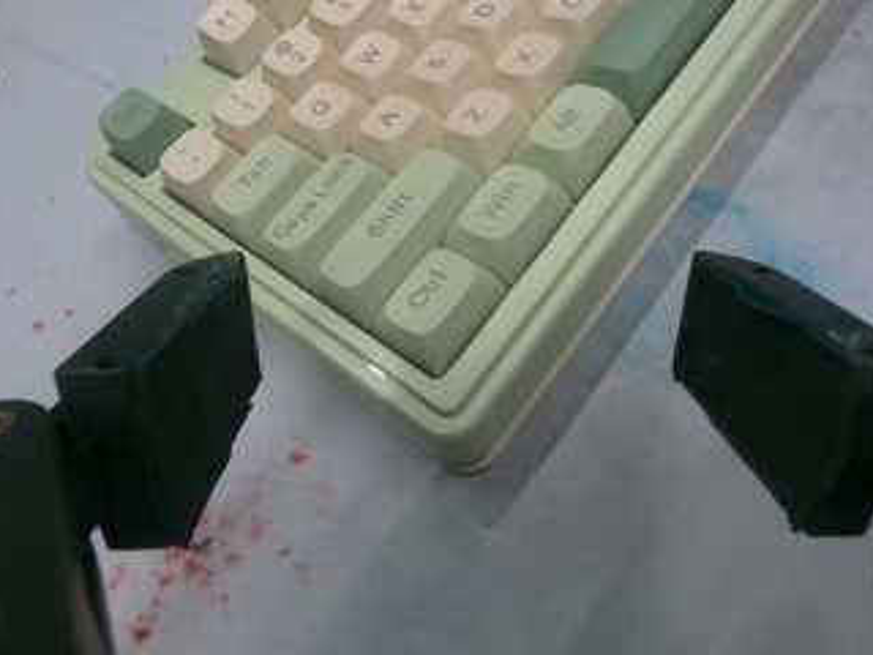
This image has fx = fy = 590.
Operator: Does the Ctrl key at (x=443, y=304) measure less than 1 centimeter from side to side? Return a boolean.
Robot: false
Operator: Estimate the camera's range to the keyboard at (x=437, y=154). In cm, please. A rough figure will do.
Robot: approximately 13 centimeters
